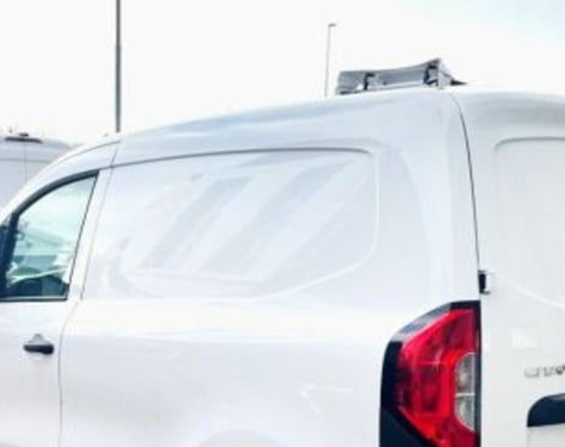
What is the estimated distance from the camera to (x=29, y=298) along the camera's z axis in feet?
13.6

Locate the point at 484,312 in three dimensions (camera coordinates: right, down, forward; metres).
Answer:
(0.53, 0.24, 2.51)

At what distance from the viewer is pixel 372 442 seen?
8.29 ft

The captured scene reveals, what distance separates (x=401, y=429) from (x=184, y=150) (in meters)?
1.48

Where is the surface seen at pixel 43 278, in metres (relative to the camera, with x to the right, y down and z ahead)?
(-1.04, 0.24, 4.09)

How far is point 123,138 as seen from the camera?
12.7 ft

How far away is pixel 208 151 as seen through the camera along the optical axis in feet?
11.2

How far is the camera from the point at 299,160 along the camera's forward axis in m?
3.04

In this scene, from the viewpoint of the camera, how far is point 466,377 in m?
2.47

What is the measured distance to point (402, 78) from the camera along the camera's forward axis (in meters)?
3.59

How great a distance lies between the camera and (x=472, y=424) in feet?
8.08

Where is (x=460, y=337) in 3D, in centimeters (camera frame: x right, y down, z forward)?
(47, 30, 248)

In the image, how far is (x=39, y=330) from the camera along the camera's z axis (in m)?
3.97
